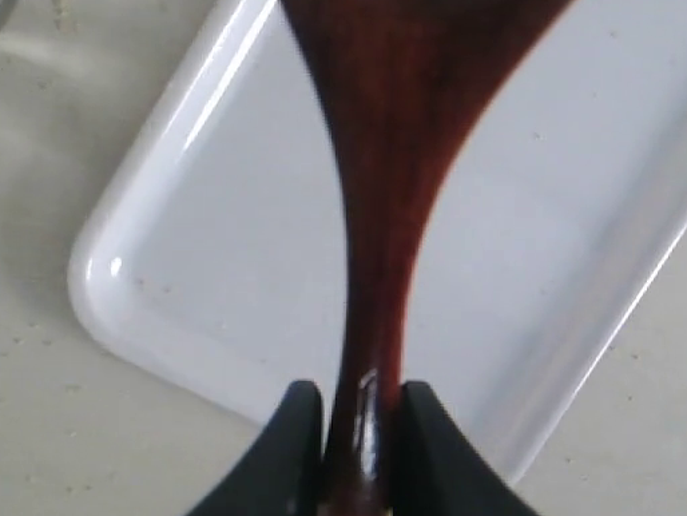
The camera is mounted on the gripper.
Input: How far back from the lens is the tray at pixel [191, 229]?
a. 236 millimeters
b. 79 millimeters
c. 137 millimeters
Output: a
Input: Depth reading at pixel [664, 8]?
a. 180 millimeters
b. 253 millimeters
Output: b
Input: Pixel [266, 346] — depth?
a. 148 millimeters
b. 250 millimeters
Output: b
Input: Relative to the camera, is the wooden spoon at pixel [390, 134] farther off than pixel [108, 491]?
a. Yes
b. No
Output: b
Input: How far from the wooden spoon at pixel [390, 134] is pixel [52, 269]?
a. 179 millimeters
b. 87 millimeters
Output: a
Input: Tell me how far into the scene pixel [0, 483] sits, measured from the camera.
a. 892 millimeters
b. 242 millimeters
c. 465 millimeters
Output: b
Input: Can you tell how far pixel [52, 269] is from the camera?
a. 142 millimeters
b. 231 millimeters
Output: b
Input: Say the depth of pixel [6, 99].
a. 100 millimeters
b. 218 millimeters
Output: b
